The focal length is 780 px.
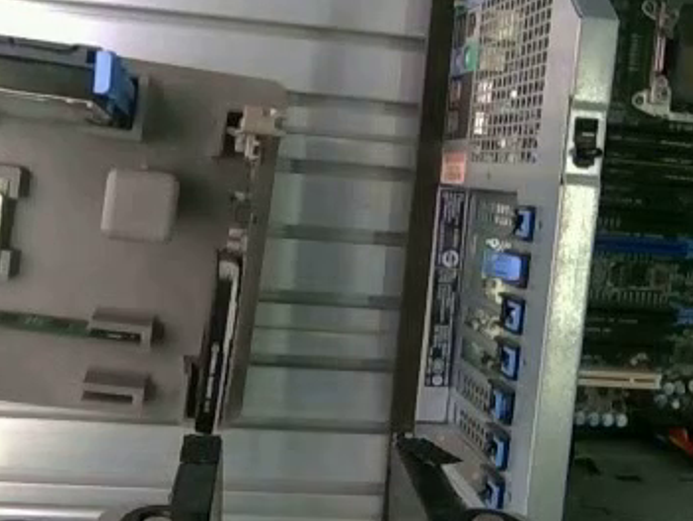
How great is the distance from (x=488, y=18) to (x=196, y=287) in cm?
22.3

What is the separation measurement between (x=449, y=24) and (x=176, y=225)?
19.9cm

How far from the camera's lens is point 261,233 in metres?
0.46

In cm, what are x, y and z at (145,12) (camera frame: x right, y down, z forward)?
(-11.8, -14.6, 44.1)

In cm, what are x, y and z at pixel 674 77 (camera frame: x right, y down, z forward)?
(19.8, -11.2, 48.7)

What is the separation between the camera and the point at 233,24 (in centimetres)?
45.1

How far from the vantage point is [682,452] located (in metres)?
0.48

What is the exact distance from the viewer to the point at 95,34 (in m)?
0.44

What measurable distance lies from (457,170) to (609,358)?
0.526ft

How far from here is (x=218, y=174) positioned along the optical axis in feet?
1.49

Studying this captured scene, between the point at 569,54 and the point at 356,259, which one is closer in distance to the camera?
the point at 569,54

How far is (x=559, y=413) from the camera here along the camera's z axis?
0.33 metres

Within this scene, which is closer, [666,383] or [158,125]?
[158,125]

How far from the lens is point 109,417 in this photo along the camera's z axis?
46.4 cm

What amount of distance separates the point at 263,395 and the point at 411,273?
0.387 feet

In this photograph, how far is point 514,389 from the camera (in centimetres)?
35.4

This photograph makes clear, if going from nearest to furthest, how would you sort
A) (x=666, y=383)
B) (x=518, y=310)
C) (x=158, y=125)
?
(x=518, y=310)
(x=158, y=125)
(x=666, y=383)

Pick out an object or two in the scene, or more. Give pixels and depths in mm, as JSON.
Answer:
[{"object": "gpu", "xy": [218, 330], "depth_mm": 389}, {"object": "computer case", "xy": [534, 36], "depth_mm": 357}]
